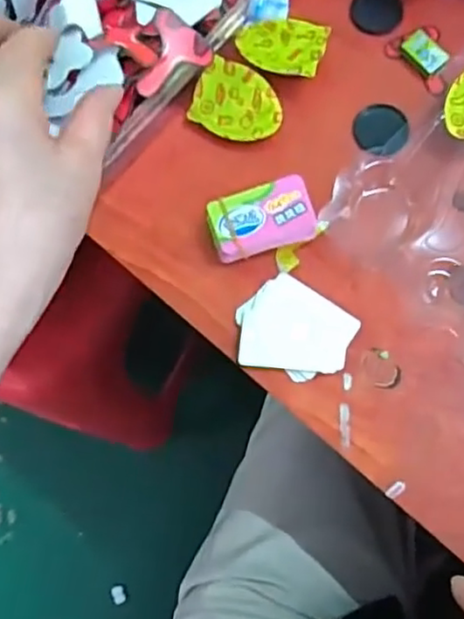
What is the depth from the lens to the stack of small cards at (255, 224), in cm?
36.0
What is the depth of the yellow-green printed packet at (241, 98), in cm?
37.0
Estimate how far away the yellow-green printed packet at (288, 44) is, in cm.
38.0
